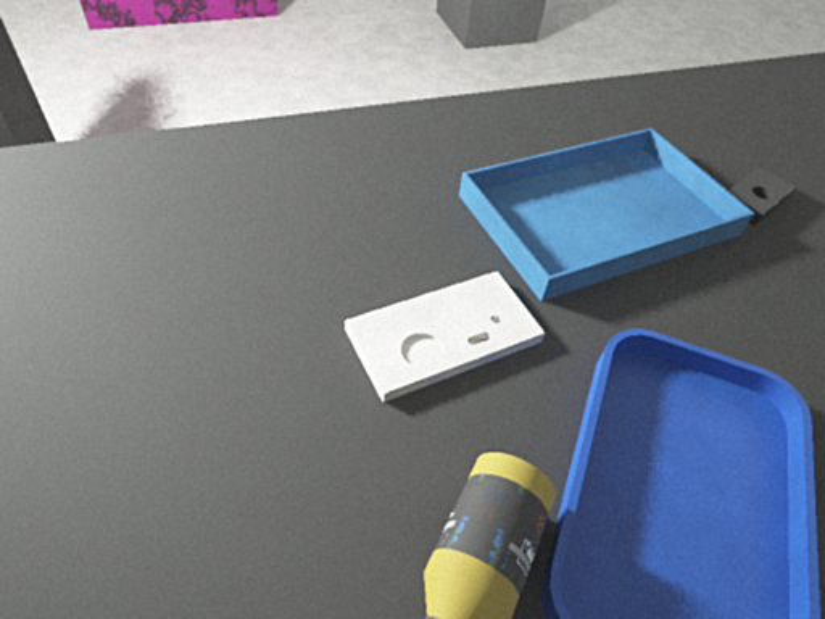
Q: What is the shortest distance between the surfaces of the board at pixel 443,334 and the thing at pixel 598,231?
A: roughly 1.0in
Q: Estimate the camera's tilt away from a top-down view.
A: roughly 41 degrees
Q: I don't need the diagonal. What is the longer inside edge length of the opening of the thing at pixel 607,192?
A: roughly 9.0in
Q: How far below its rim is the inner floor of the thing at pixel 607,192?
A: roughly 1.0in
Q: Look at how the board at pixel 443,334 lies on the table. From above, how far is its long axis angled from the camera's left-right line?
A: roughly 26 degrees
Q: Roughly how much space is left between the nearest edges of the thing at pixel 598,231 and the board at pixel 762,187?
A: roughly 0.5in
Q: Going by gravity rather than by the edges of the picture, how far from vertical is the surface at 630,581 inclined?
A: roughly 90 degrees
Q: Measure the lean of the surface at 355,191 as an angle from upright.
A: roughly 90 degrees
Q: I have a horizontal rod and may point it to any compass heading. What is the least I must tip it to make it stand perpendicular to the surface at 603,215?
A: roughly 90 degrees
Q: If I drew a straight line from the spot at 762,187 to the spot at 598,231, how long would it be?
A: roughly 7.5in
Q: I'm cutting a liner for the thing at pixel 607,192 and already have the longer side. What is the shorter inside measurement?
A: roughly 5.7in
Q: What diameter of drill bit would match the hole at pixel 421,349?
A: roughly 1.3in
